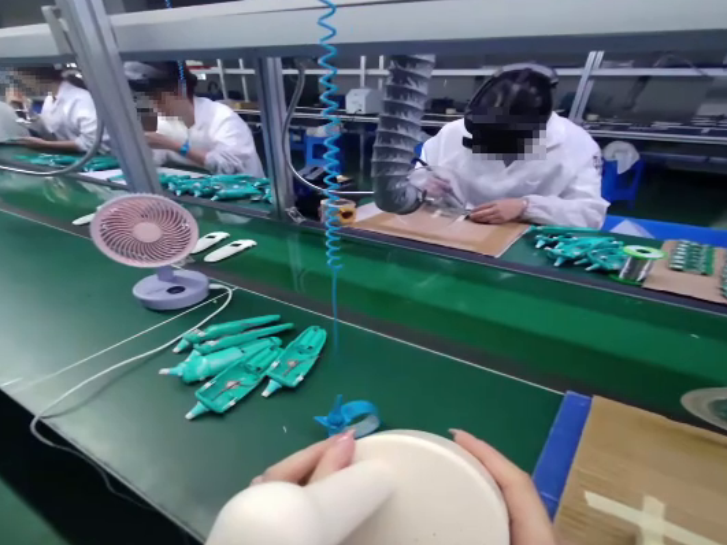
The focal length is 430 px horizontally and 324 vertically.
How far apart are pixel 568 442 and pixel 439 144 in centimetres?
109.1

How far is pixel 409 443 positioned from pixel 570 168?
111.9 centimetres

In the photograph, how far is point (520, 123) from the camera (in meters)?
0.956

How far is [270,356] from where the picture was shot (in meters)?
0.539

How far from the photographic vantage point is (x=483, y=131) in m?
1.007

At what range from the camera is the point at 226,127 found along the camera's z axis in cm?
156.2

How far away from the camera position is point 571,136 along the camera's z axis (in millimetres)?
1093

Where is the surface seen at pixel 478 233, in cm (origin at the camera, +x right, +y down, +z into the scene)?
(26.6, -11.8, 100.0)

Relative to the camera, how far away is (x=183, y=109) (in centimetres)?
154.1

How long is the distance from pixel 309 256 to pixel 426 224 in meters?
0.325

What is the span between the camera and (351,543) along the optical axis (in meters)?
0.207

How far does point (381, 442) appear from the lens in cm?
22.5

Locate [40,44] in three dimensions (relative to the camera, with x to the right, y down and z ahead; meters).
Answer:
(-0.636, -0.594, 0.863)

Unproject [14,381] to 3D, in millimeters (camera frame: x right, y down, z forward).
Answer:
(-439, 182, 522)

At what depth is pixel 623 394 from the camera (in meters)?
0.538
